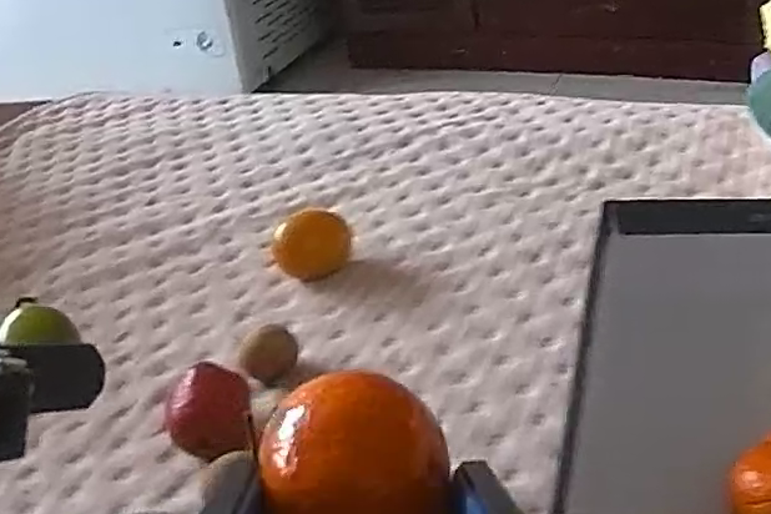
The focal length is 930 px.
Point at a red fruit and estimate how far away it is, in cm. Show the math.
Position in the image: (210, 397)
Endpoints: (165, 412), (249, 409)
Span in the image = √((249 - 165)² + (412 - 409)²) = 84 px
Actual span ≈ 3.2 cm
Depth = focal length · actual span / span in the image = 930 · 3.2 / 84 = 35.4 cm
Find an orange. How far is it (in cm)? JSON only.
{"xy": [354, 459], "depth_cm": 13.6}
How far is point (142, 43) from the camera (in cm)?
201.5
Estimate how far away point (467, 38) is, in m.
1.923
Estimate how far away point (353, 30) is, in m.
2.058
